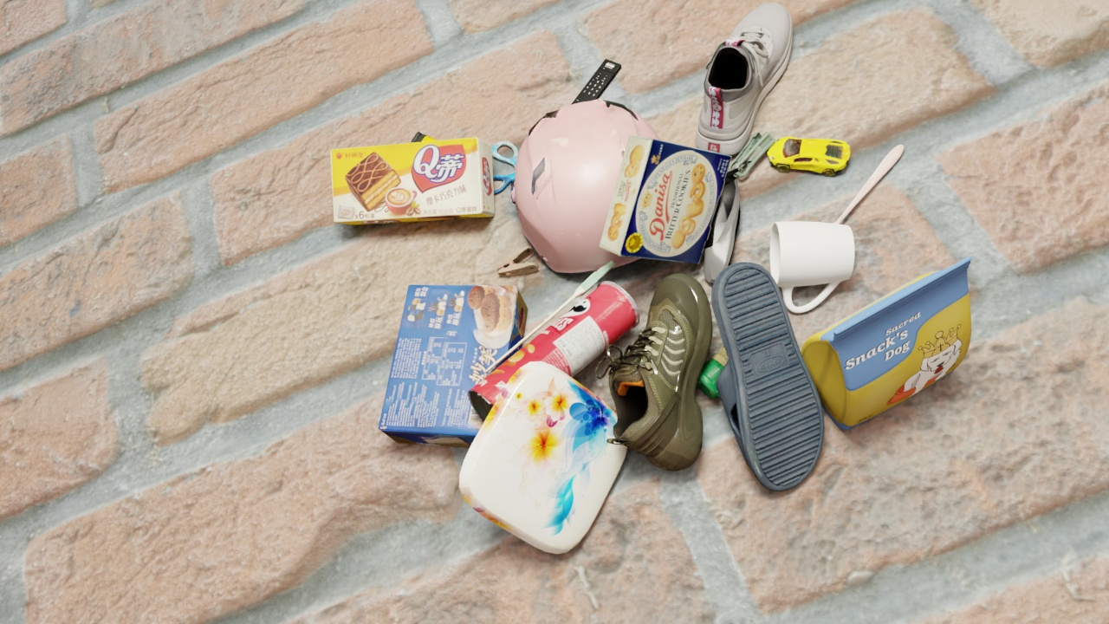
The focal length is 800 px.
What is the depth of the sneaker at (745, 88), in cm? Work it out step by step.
Edge pixels: (778, 3), (701, 149)
Physical size parallel to the image plane: about 22.9 cm
Apparent size = sqrt((778 - 701)^2 + (149 - 3)^2) = 165 px
Distance from the camera = focal length * physical size / apparent size = 800 * 22.9 / 165 = 111.0 cm
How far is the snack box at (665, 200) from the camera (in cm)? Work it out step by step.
Edge pixels: (680, 145), (649, 259)
Physical size parallel to the image plane: about 14.5 cm
Apparent size = sqrt((680 - 649)^2 + (259 - 145)^2) = 118 px
Distance from the camera = focal length * physical size / apparent size = 800 * 14.5 / 118 = 98.3 cm
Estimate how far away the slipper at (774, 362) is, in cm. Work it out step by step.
Edge pixels: (723, 270), (802, 482)
Physical size parallel to the image plane: about 26.0 cm
Apparent size = sqrt((802 - 723)^2 + (482 - 270)^2) = 226 px
Distance from the camera = focal length * physical size / apparent size = 800 * 26.0 / 226 = 92.0 cm
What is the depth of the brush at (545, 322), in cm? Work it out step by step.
Edge pixels: (489, 373), (613, 260)
Physical size parallel to the image plane: about 20.9 cm
Apparent size = sqrt((613 - 489)^2 + (373 - 260)^2) = 168 px
Distance from the camera = focal length * physical size / apparent size = 800 * 20.9 / 168 = 99.5 cm
